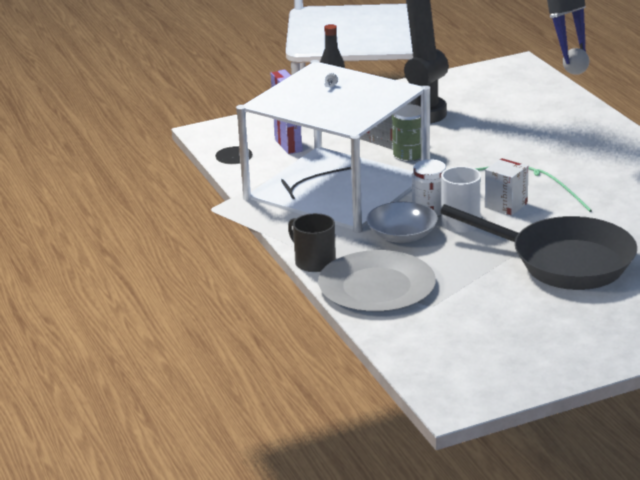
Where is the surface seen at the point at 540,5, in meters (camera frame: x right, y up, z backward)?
(0.909, 0.967, -6.582)

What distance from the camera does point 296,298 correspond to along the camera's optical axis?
4.648 m

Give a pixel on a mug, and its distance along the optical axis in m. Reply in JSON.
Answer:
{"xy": [313, 241], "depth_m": 3.144}

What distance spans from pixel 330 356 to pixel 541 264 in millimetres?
1308

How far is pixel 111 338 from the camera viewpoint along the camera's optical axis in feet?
14.756

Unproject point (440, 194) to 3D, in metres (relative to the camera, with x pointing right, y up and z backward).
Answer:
(0.251, 0.095, -3.328)

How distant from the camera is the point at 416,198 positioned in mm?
3341

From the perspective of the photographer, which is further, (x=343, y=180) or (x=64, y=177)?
(x=64, y=177)

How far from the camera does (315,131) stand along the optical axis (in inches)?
142.75

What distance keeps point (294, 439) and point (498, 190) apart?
40.71 inches

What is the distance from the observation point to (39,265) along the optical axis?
15.982 feet

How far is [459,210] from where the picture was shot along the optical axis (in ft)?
10.616

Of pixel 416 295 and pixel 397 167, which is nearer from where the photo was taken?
pixel 416 295

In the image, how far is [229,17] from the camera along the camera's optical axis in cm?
659.6

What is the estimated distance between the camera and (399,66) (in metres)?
6.090

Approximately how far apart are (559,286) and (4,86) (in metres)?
3.477

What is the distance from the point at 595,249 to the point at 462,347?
44.5 centimetres

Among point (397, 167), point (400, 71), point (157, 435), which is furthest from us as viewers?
point (400, 71)
